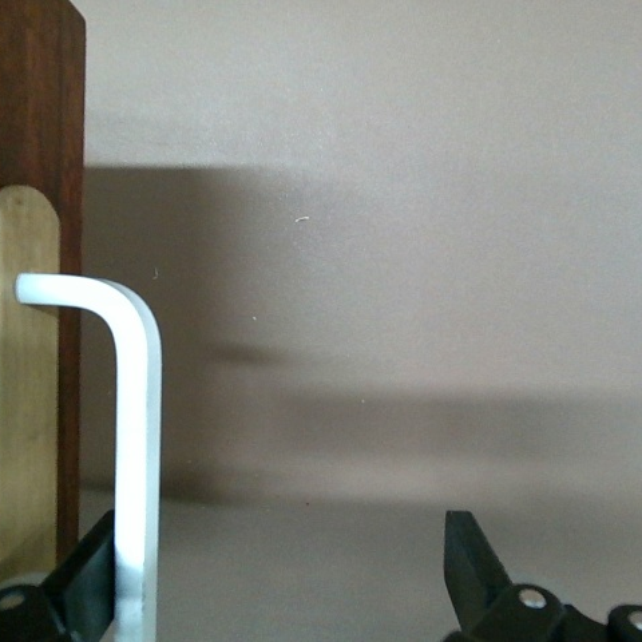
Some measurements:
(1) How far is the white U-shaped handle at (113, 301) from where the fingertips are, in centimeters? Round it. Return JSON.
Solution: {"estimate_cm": 9}
